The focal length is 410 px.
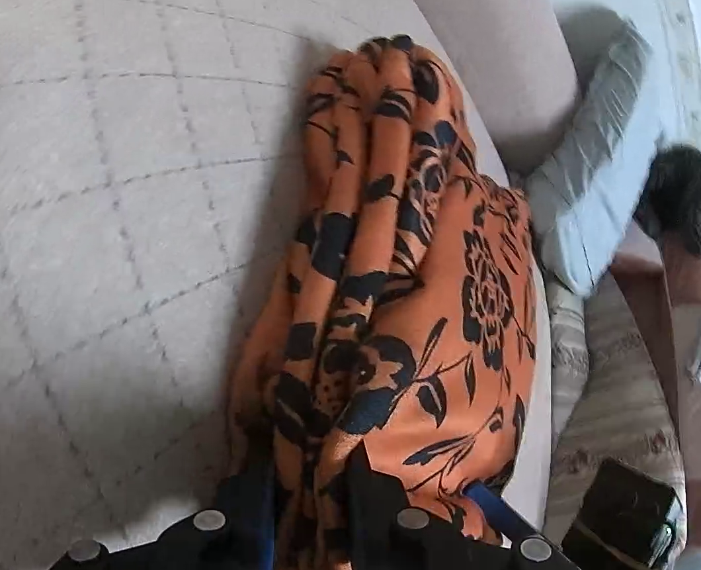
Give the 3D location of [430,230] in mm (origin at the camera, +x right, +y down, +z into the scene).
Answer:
(28, -20, 141)

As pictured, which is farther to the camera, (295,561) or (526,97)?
(526,97)

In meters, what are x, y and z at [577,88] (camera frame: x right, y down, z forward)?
(0.436, -0.381, 0.623)

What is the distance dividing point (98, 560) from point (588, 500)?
0.975 ft

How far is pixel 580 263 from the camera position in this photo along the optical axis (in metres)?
0.742

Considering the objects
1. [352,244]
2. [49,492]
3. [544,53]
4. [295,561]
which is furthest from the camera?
[544,53]

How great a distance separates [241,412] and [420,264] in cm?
7.6

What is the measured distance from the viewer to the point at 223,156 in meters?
0.138

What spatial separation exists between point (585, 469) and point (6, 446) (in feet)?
2.827

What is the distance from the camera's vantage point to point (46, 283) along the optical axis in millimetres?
82

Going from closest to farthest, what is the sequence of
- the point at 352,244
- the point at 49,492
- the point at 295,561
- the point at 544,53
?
the point at 49,492 → the point at 295,561 → the point at 352,244 → the point at 544,53

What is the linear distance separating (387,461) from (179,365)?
0.068 m

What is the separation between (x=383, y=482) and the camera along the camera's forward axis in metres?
0.090

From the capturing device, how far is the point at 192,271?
12.1 centimetres

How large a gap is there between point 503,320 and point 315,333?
10.3 centimetres

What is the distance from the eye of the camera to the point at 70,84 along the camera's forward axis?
91mm

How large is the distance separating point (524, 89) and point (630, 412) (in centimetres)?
64.5

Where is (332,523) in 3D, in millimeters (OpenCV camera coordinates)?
(-3, 60, 90)

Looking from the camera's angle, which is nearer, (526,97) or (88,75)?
(88,75)

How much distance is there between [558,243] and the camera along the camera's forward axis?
657mm

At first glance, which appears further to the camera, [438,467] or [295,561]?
[438,467]

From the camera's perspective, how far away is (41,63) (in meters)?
0.082

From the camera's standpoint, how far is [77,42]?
92mm
